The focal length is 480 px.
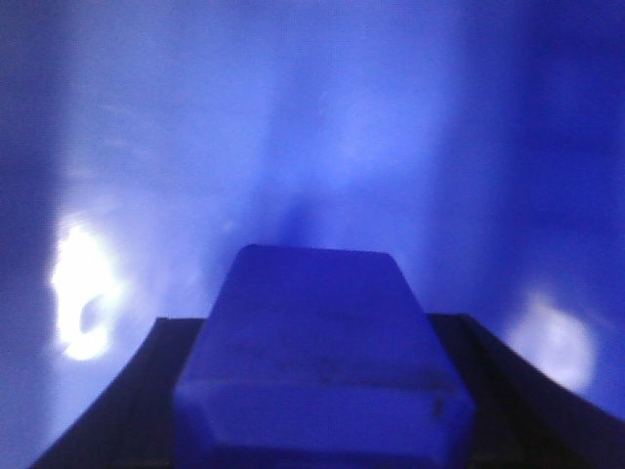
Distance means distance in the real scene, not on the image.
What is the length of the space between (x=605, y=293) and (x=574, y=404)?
0.136m

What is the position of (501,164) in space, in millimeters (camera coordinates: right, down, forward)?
(72, -20, 183)

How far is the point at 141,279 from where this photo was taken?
0.183 m

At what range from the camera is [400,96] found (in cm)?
17.9

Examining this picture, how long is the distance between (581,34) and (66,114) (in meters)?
0.197

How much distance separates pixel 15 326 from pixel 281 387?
15.1cm

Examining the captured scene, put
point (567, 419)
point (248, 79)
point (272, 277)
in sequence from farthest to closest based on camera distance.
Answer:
point (248, 79) > point (272, 277) > point (567, 419)

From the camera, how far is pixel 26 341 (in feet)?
0.595

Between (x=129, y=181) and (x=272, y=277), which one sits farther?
(x=129, y=181)

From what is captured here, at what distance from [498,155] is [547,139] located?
2.1cm

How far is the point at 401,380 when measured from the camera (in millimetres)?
72

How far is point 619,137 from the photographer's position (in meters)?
0.184

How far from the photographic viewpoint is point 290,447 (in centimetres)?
6.5

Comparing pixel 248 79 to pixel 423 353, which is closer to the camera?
pixel 423 353

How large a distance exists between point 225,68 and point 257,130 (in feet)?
0.080

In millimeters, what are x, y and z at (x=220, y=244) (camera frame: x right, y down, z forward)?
(-35, 10, 183)

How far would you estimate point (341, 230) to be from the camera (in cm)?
18.9

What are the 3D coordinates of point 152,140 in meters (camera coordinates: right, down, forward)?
(-0.058, -0.029, 0.178)

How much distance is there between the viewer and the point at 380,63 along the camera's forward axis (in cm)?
17.8

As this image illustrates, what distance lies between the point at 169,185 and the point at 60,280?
0.052 m

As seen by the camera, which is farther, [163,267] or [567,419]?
[163,267]

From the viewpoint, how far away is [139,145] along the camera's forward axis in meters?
0.178

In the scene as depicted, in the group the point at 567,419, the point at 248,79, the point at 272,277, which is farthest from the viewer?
the point at 248,79
